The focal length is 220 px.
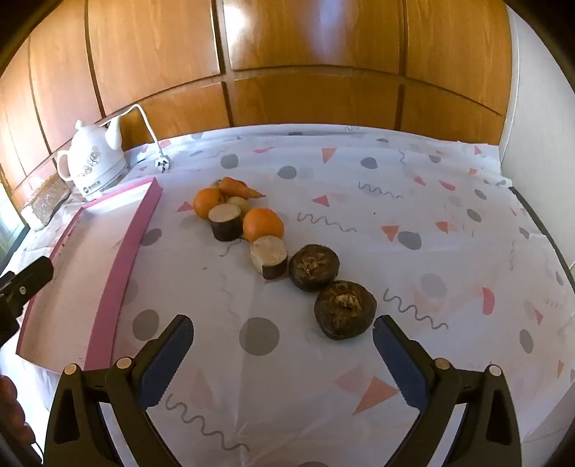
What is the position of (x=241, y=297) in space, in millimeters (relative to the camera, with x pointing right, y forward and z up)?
(-34, 180, -39)

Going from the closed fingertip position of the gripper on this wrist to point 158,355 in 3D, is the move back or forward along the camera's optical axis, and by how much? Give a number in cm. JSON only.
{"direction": "back", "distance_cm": 6.0}

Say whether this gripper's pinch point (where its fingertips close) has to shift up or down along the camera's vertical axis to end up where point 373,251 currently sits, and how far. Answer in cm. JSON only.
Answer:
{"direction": "up", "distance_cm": 3.6}

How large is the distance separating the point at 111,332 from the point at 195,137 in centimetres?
43.0

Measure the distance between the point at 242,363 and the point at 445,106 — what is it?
2.073ft

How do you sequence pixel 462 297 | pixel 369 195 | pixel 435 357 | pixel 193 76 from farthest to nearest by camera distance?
pixel 193 76, pixel 369 195, pixel 462 297, pixel 435 357

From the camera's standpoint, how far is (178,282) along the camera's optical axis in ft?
0.630

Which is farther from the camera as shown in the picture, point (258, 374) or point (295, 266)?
point (295, 266)

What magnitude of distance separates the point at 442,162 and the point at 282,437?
1.477ft

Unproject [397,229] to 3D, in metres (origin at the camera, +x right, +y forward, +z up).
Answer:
(0.132, 0.228, 0.025)

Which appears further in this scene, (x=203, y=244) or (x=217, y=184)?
(x=217, y=184)

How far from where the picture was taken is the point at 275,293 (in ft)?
0.598

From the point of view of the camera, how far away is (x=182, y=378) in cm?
13.0

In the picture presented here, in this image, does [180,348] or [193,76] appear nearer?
[180,348]

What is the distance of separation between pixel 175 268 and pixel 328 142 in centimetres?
35.5

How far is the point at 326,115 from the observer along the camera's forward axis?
415mm

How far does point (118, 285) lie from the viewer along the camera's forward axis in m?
0.171

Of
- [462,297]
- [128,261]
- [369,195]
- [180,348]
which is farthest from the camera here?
[369,195]

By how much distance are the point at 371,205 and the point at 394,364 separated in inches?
8.74

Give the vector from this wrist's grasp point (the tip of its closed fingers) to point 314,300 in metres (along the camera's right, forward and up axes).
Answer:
(0.025, 0.046, -0.004)

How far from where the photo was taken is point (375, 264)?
0.645 ft

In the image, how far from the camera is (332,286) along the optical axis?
0.526ft

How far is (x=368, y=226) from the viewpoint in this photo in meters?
0.234

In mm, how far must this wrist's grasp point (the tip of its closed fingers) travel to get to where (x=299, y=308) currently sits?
44

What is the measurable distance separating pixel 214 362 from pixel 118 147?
514mm

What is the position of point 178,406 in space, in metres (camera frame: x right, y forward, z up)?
(-0.073, 0.114, -0.110)

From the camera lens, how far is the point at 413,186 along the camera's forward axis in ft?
0.946
